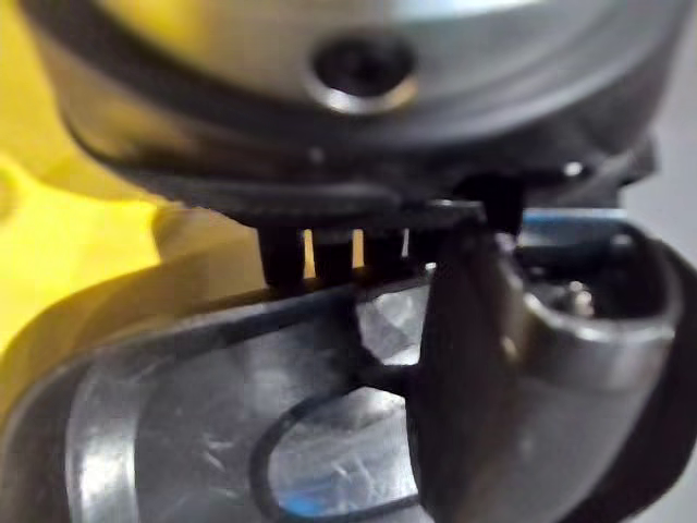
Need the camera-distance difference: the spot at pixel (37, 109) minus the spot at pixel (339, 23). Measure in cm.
4.7
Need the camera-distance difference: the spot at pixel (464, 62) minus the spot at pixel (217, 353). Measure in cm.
-3.0
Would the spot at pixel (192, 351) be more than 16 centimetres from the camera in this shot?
nope
